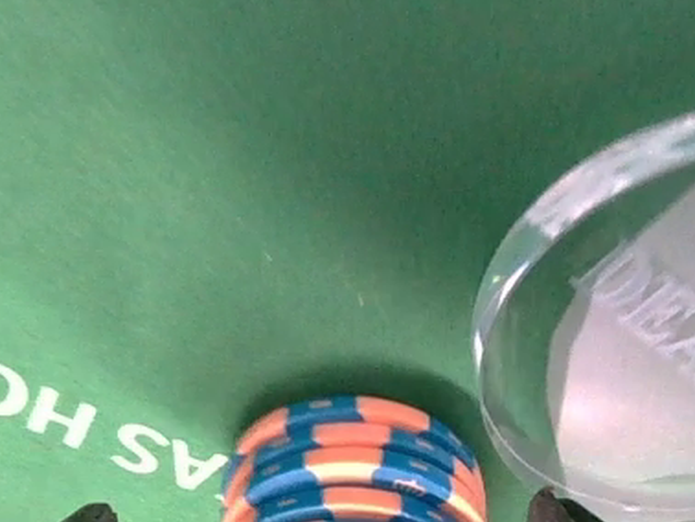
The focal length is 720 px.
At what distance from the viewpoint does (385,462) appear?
9.5 centimetres

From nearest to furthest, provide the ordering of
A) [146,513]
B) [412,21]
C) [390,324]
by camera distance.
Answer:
[412,21], [390,324], [146,513]

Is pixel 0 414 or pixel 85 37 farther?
pixel 0 414

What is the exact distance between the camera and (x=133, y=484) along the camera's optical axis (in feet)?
0.38

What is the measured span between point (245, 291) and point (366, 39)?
36mm

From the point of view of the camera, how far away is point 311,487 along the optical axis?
3.75 inches

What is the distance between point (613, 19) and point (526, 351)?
4.1 centimetres

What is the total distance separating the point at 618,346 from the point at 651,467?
0.073ft

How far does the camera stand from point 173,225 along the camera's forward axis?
0.300 ft

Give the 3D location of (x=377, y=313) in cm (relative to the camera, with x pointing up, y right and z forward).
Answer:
(-0.7, 0.4, 9.7)

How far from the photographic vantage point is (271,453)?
0.10 metres

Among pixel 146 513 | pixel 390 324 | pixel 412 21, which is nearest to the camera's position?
pixel 412 21

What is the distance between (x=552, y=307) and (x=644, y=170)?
1.9 cm

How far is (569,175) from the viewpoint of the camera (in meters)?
0.09

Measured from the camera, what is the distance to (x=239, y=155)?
0.09m

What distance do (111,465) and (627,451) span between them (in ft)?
0.26

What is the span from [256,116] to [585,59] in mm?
37

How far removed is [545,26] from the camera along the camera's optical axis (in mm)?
77

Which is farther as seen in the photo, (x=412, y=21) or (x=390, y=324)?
(x=390, y=324)

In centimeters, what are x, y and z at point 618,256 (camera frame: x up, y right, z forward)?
(0.0, 3.2, 8.6)

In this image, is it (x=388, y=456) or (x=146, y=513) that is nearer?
(x=388, y=456)

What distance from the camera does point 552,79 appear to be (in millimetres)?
80

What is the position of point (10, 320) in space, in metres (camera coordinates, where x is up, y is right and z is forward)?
(-0.009, -0.048, 0.100)
